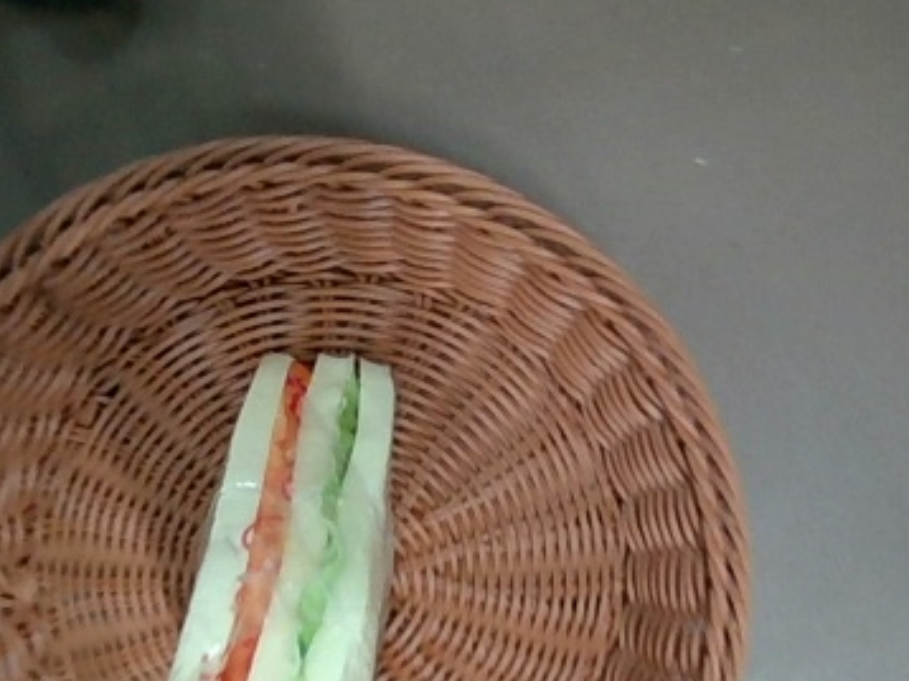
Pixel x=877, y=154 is 0.0 centimeters above the table.
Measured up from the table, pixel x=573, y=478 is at 1.9 centimeters.
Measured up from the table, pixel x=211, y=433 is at 2.0 centimeters.
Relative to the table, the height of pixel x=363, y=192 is 5.4 centimeters.
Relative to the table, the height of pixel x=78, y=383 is 2.4 centimeters.
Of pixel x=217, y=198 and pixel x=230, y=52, pixel x=217, y=198 is higher.
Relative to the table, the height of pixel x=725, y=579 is 5.0 centimeters.
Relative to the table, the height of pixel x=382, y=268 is 2.2 centimeters.
